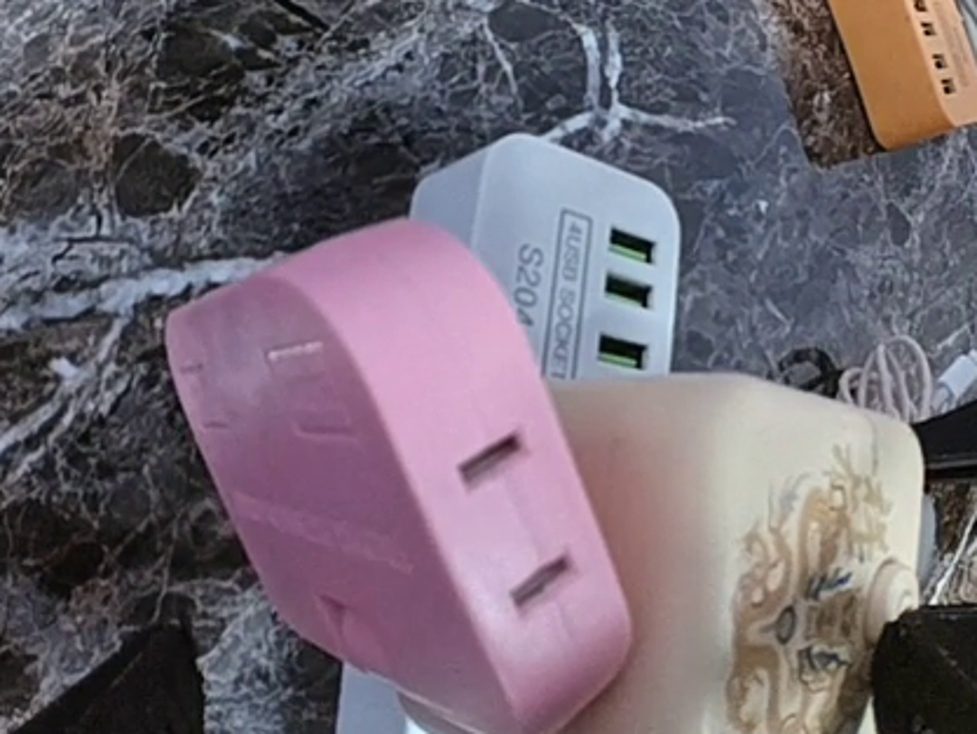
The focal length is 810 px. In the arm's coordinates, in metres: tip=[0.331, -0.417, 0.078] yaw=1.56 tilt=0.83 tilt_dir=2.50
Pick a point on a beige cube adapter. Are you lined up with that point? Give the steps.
Beige cube adapter: pixel (757, 505)
Going straight down, the gripper lands at: (545, 678)
Offset right in the picture ≈ 0.010 m
Offset up in the picture ≈ 0.023 m
Picture right, in the arm's axes = (cos(yaw), sin(yaw)) = (cos(1.56), sin(1.56)) = (0.011, 1.000)
Picture up, in the arm's axes = (-sin(yaw), cos(yaw)) = (-1.000, 0.011)
Move = offset right × picture right + offset up × picture up = 0.010 × (0.011, 1.000) + 0.023 × (-1.000, 0.011) = (-0.023, 0.010) m
Goal = tip + move = (0.331, -0.417) + (-0.023, 0.010) = (0.308, -0.407) m
Length of the move = √((-0.023)² + 0.010²) = 0.025 m
Lined up (within 0.02 m)? 0.025 ≥ 0.02, so no
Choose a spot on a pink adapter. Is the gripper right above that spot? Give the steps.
Pink adapter: pixel (366, 399)
Going straight down, the gripper lands at: (545, 678)
Offset right in the picture ≈ -0.032 m
Offset up in the picture ≈ 0.035 m
Picture right, in the arm's axes = (cos(yaw), sin(yaw)) = (cos(1.56), sin(1.56)) = (0.011, 1.000)
Picture up, in the arm's axes = (-sin(yaw), cos(yaw)) = (-1.000, 0.011)
Move = offset right × picture right + offset up × picture up = -0.032 × (0.011, 1.000) + 0.035 × (-1.000, 0.011) = (-0.035, -0.032) m
Goal = tip + move = (0.331, -0.417) + (-0.035, -0.032) = (0.296, -0.449) m
Length of the move = √((-0.035)² + (-0.032)²) = 0.047 m
Lined up (within 0.02 m)? 0.047 ≥ 0.02, so no
